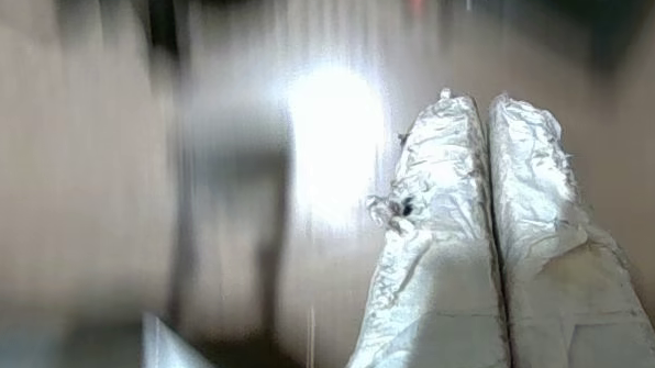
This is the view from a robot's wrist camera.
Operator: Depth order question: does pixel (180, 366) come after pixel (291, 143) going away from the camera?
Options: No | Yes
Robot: No
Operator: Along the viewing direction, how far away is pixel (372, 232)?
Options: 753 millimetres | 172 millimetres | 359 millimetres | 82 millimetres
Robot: 753 millimetres
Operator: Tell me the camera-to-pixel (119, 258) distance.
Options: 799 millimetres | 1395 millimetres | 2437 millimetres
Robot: 799 millimetres
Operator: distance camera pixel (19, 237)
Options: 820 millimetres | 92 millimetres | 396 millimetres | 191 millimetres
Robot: 820 millimetres
